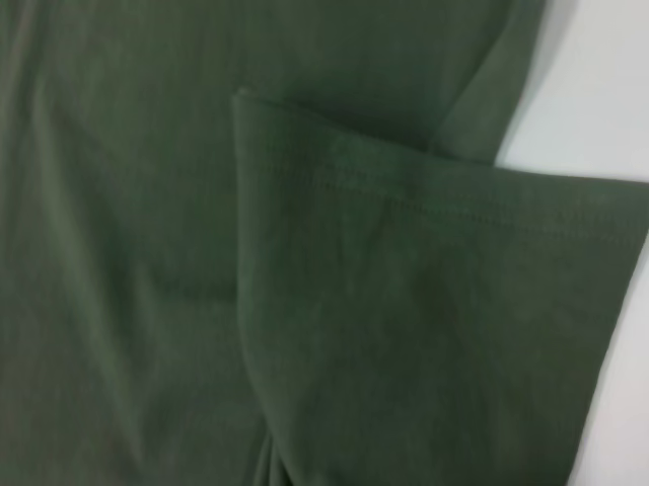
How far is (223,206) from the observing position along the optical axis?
254 mm

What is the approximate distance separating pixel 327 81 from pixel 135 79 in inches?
3.96

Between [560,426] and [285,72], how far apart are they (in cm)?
17.1

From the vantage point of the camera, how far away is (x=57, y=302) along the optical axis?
0.278 m

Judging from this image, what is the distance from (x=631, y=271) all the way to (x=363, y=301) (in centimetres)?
8.6

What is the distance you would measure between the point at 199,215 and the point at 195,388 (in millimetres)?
71

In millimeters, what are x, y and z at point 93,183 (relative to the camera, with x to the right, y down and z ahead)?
(-109, -29, 286)

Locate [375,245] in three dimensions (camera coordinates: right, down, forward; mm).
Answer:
(16, 0, 221)

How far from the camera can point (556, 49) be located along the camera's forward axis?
0.219 meters

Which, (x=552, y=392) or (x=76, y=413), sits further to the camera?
(x=76, y=413)

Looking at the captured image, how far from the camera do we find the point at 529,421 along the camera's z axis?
0.193m

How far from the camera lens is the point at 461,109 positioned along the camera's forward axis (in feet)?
0.732

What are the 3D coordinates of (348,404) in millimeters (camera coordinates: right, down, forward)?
(6, 54, 208)

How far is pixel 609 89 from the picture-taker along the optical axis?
0.209 metres

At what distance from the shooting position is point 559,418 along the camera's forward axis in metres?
0.191

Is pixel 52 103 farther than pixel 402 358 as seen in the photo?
Yes

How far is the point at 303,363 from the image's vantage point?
21.2cm

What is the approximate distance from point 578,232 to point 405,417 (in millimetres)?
83

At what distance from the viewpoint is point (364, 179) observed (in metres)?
0.227

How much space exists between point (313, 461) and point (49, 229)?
6.74 inches

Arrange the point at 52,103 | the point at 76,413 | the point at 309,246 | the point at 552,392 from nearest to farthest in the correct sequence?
the point at 552,392
the point at 309,246
the point at 76,413
the point at 52,103

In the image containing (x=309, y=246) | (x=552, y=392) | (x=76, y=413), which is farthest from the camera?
(x=76, y=413)

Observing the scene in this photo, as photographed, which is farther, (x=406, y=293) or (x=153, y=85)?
(x=153, y=85)
